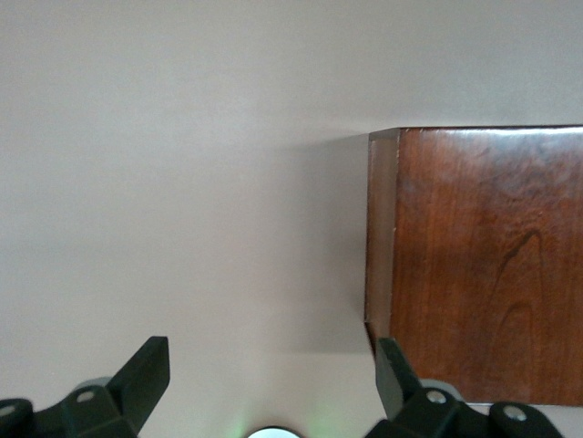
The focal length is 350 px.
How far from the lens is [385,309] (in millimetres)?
452

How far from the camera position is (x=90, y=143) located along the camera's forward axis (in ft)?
2.012

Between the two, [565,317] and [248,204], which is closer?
[565,317]

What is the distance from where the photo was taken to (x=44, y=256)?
66.3 cm

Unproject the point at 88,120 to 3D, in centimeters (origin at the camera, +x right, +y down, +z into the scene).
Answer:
(-35.5, -17.6, 60.5)

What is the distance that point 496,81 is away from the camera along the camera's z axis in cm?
55.9

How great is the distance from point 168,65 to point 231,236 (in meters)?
0.306

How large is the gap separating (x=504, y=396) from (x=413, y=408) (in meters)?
0.444

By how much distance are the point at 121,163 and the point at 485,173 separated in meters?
0.566

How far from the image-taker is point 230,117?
0.592 meters

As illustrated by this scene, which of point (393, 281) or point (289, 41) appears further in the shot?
point (289, 41)

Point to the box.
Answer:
[482,265]

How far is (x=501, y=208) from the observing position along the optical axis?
1.287 ft

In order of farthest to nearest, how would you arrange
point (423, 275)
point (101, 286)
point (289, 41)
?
1. point (101, 286)
2. point (289, 41)
3. point (423, 275)

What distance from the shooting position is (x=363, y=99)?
1.886 ft

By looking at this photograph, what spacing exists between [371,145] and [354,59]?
13.8cm

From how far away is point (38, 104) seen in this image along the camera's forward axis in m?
0.603

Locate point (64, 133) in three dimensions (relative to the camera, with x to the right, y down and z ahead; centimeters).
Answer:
(-40.2, -15.6, 61.2)
